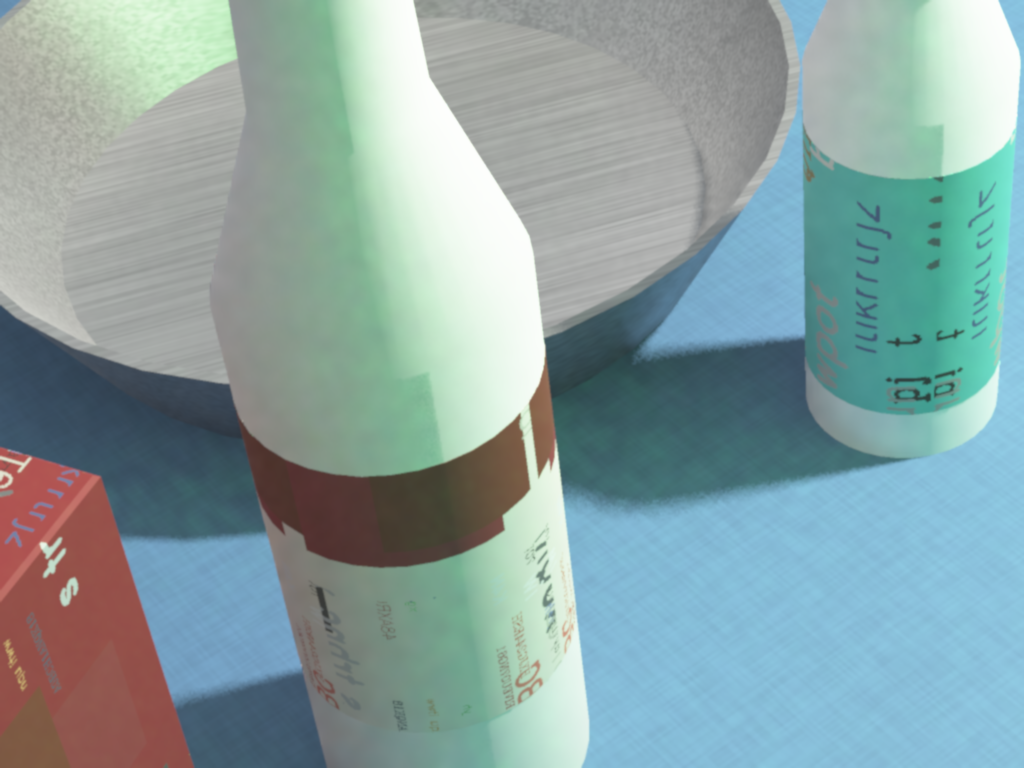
Query: Check which of pixel <435, 64> and pixel <451, 492> is farther from the camera.
a: pixel <435, 64> b: pixel <451, 492>
Result: a: pixel <435, 64>
Query: Check which of pixel <42, 765> and pixel <770, 90> is farther from the camera.
a: pixel <42, 765> b: pixel <770, 90>
Result: b: pixel <770, 90>
Query: Give me the depth of pixel <355, 348>.
a: 22.2 centimetres b: 38.6 centimetres
Result: b: 38.6 centimetres
Query: How far off is pixel <511, 518> from whoever took this picture?
a: 27.6 centimetres b: 42.5 centimetres c: 11.7 centimetres d: 18.0 centimetres
Result: b: 42.5 centimetres
